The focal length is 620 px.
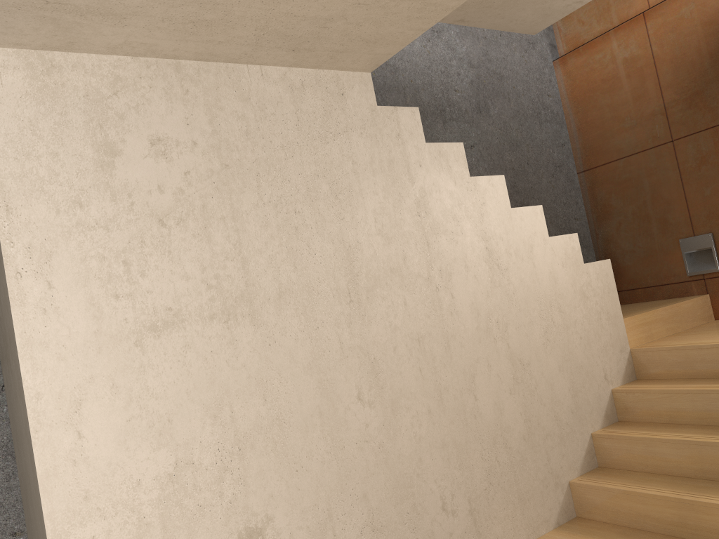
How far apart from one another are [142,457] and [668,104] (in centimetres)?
401

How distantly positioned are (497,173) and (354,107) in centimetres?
191

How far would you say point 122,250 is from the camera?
2.17 meters

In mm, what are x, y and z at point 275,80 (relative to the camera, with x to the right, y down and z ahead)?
(-352, -795, 2615)

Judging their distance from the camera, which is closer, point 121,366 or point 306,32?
point 121,366

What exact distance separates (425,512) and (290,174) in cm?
155

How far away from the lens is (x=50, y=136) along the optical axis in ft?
6.88

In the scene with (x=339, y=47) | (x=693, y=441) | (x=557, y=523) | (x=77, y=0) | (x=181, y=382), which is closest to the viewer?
(x=77, y=0)

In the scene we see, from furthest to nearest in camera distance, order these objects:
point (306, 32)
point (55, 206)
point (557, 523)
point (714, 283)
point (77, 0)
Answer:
point (714, 283)
point (557, 523)
point (306, 32)
point (55, 206)
point (77, 0)

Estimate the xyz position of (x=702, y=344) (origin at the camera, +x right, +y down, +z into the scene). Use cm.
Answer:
(182, 40, 330)

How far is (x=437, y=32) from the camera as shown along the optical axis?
434 cm

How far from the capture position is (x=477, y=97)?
14.6 ft

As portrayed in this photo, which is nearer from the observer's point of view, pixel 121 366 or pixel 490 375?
pixel 121 366

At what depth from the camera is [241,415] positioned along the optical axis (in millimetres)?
2304

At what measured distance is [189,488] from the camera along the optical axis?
7.09 ft

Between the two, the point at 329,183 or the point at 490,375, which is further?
the point at 490,375

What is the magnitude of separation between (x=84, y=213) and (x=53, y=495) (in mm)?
914

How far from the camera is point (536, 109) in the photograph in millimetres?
4797

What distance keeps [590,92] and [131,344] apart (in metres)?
4.00

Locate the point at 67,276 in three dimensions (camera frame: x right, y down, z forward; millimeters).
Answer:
(-965, 22, 2055)

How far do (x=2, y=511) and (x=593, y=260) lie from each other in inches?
165

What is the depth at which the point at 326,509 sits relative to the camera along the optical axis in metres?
2.43

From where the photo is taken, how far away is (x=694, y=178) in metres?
4.20
